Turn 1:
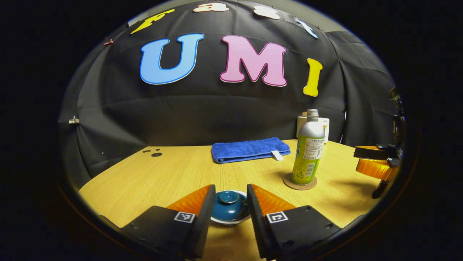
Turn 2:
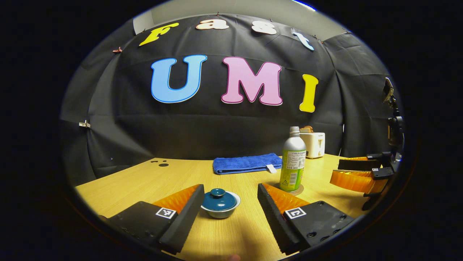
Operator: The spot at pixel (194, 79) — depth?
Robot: 51 cm.
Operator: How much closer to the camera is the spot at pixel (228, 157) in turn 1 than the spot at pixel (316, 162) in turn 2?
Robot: 7 cm.
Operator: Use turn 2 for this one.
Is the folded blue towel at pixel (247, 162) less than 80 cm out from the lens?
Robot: Yes.
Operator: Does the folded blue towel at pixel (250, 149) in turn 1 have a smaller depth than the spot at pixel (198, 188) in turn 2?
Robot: No.
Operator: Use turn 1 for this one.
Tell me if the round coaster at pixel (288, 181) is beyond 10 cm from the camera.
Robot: Yes.
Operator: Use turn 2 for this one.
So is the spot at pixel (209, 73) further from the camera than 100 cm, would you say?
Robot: No.
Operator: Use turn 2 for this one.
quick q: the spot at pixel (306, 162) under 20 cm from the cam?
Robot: No.
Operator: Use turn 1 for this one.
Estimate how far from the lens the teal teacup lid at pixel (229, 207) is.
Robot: 11 cm.
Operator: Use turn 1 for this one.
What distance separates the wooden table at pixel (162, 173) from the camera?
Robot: 27 cm.
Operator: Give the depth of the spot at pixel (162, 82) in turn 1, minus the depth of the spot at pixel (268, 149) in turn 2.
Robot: -22 cm.
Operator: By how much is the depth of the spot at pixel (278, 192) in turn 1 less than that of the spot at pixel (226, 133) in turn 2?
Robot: 38 cm.
